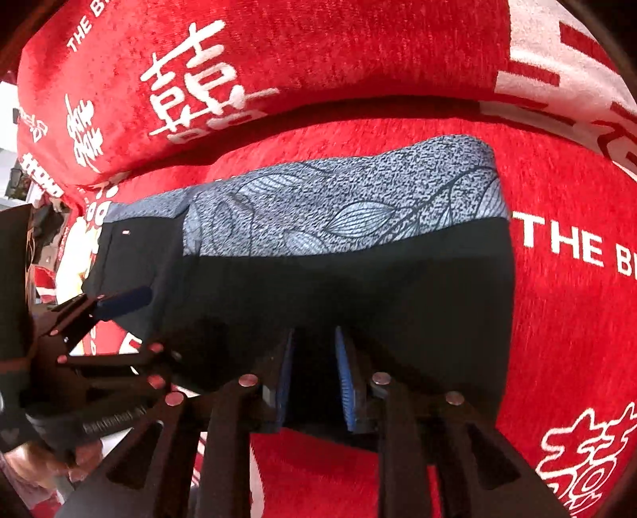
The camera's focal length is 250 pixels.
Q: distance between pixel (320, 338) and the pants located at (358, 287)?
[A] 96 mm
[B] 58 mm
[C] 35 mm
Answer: [C]
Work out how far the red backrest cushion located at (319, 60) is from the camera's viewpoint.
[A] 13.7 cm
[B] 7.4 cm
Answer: [A]
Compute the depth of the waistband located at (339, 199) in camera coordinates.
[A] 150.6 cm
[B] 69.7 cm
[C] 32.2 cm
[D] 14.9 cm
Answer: [D]
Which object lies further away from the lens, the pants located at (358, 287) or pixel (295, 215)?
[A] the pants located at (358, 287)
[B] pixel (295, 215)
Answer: [B]
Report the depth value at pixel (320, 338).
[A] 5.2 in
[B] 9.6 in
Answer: [A]
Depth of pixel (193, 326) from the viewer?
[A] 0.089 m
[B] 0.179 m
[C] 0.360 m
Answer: [B]
